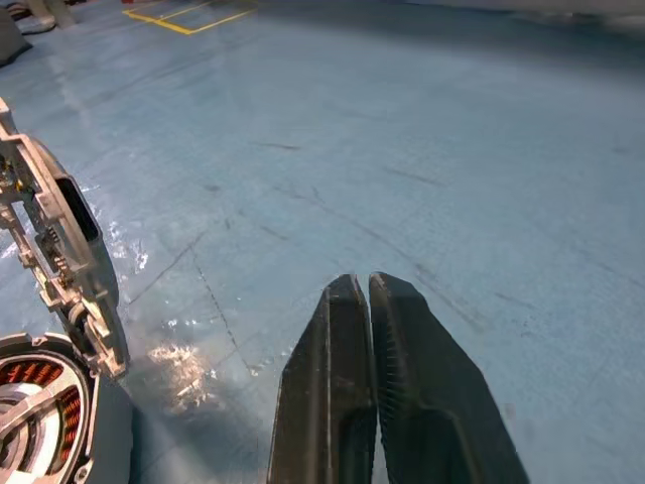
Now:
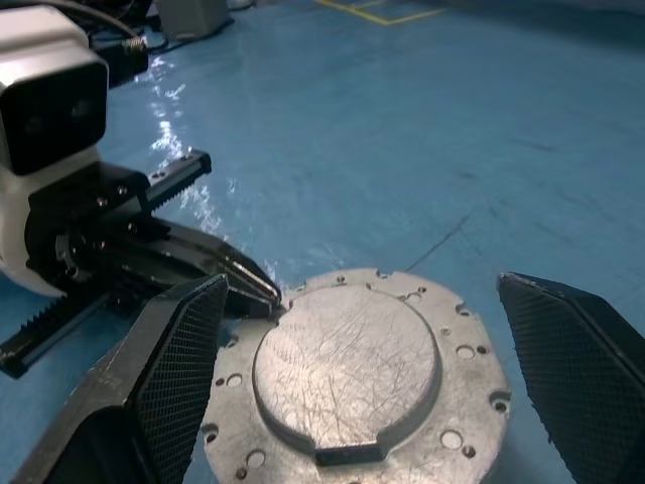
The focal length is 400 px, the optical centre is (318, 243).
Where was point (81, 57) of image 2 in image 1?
out of view
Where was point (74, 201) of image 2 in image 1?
out of view
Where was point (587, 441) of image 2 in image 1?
on the gripper
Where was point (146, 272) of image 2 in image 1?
out of view
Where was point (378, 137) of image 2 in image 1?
[144, 161]
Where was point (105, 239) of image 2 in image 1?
out of view
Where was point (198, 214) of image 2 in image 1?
out of view
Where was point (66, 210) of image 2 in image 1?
out of view
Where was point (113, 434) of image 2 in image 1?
on the gripper
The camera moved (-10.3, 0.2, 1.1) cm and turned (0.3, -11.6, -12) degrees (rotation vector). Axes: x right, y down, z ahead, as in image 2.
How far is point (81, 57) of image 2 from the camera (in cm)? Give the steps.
Same point in image 1: out of view, so can't triangulate
Depth by eye: about 12.7 cm
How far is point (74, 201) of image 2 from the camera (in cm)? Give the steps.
Same point in image 1: out of view, so can't triangulate
Depth by eye: about 14.5 cm
